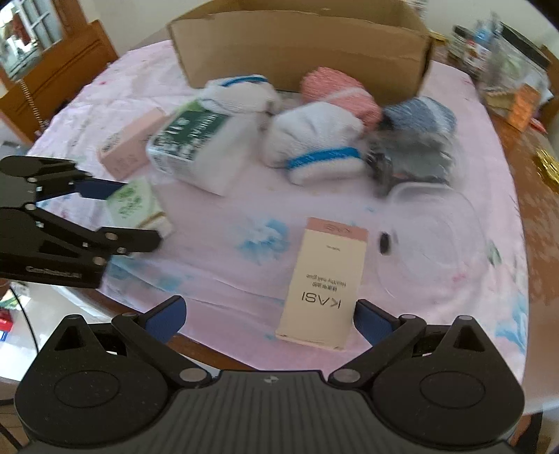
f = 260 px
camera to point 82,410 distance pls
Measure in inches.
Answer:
~1.4 inches
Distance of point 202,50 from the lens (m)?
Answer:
~0.241 metres
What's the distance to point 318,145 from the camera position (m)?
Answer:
~0.188 metres
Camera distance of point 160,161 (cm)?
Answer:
~20.2 centimetres
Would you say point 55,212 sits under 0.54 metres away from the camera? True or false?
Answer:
true
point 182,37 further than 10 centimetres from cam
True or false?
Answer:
true
